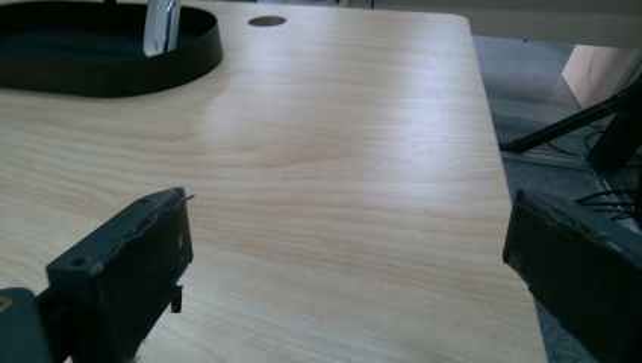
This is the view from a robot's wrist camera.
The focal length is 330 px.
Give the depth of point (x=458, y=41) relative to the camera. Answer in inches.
14.4 in.
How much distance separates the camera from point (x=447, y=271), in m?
0.143 m from the camera.
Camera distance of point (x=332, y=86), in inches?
Around 11.0 in.
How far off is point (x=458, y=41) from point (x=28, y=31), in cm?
Somewhere around 50.0 cm.
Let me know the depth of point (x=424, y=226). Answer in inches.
Roughly 6.4 in from the viewpoint.
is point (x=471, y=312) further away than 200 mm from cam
Nope.
